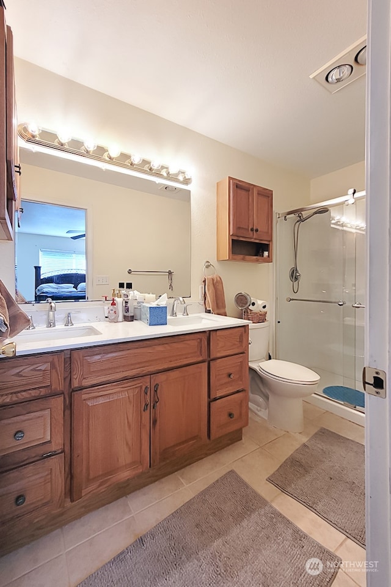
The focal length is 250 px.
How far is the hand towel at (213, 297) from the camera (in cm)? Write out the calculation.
Edges: (212, 274), (216, 314)
True span ≈ 34.3 cm
Apparent span = √((216 - 212)² + (314 - 274)²) = 40 px
Distance from the camera = focal length × true span / apparent span = 250 × 34.3 / 40 = 214.4 cm
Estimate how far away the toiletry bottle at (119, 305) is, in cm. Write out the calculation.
Edges: (119, 289), (119, 322)
True span ≈ 21.8 cm
Apparent span = 322 - 289 = 33 px
Distance from the camera = focal length × true span / apparent span = 250 × 21.8 / 33 = 165.2 cm
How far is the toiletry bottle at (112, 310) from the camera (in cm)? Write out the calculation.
Edges: (112, 298), (112, 322)
True span ≈ 16.1 cm
Apparent span = 322 - 298 = 24 px
Distance from the camera = focal length × true span / apparent span = 250 × 16.1 / 24 = 167.7 cm
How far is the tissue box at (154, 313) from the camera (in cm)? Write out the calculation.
Edges: (140, 315), (167, 315)
True span ≈ 16.9 cm
Apparent span = 167 - 140 = 27 px
Distance from the camera = focal length × true span / apparent span = 250 × 16.9 / 27 = 156.5 cm
